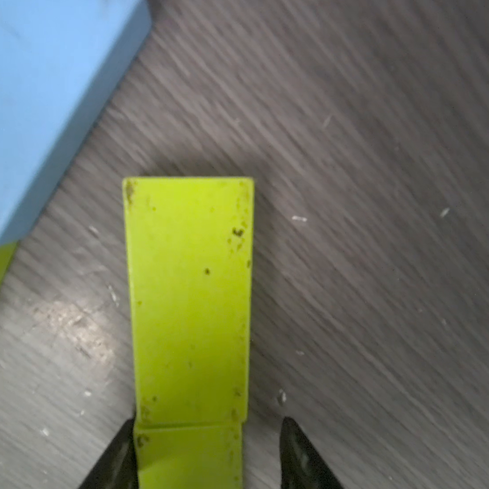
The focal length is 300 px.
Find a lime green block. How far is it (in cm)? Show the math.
Pixel: (190, 461)
Opposite edges: (139, 477), (242, 474)
Apparent span = √((242 - 139)² + (477 - 474)²) = 103 px
Real span ≈ 2.8 cm
Distance = focal length · real span / apparent span = 300 · 2.8 / 103 = 8.2 cm
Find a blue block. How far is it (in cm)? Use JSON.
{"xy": [24, 63], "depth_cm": 6.1}
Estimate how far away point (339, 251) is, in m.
0.087
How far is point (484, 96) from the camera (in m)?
0.079
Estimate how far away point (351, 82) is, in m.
0.077
